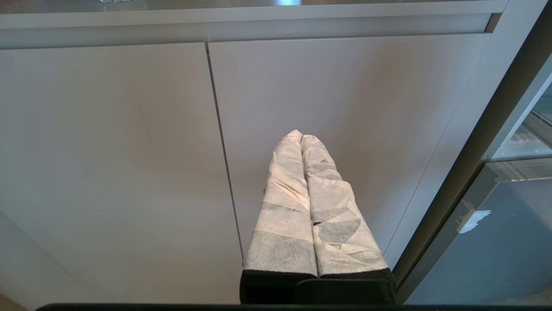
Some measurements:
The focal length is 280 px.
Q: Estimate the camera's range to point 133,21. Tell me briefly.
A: It's 35.5cm away.
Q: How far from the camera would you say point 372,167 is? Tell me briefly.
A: The camera is 62.6cm from point 372,167.
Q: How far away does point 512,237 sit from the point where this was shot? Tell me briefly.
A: Point 512,237 sits about 74.5cm away.
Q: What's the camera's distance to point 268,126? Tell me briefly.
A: About 51.1cm.
